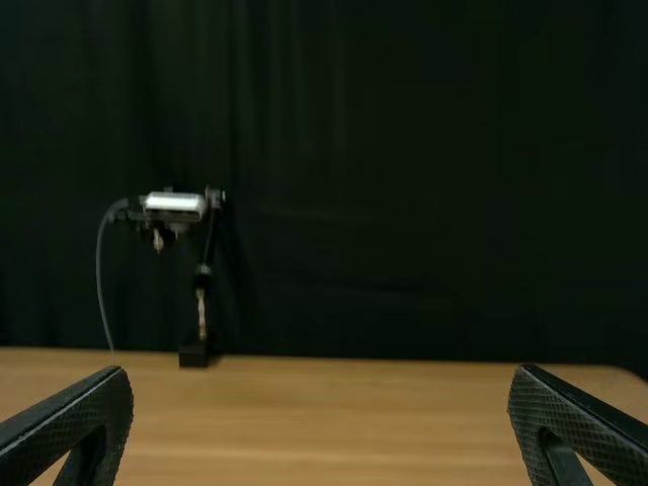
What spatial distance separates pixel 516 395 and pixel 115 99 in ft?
2.649

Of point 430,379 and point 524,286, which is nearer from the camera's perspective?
point 430,379

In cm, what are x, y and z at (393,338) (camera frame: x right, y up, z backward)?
(14.5, -18.0, -75.2)

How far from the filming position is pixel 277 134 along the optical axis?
0.712 meters

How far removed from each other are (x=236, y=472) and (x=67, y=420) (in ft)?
1.315

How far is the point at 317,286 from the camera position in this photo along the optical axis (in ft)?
2.470

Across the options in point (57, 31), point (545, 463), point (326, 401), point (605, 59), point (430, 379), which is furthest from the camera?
point (57, 31)

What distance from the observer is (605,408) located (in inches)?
2.71

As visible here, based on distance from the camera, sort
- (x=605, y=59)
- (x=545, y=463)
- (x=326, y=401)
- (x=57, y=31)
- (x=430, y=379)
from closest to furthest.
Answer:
(x=545, y=463) → (x=326, y=401) → (x=430, y=379) → (x=605, y=59) → (x=57, y=31)

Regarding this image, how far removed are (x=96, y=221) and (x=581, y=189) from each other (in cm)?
89.3

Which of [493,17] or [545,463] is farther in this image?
[493,17]

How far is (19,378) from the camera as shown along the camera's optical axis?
0.592 meters

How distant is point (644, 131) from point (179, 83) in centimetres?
81.2

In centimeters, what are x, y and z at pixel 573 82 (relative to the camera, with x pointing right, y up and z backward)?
(43.5, 27.7, -66.1)

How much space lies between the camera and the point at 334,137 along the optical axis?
70.4 centimetres

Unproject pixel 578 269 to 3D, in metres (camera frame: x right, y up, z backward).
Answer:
(0.470, -0.045, -0.700)

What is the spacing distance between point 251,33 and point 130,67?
0.229 meters

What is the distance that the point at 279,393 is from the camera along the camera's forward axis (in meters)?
0.562

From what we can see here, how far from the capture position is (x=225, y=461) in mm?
428

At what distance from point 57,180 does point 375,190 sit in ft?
1.977

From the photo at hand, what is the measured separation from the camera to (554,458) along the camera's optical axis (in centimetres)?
8.0

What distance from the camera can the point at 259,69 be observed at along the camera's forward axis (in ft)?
2.281
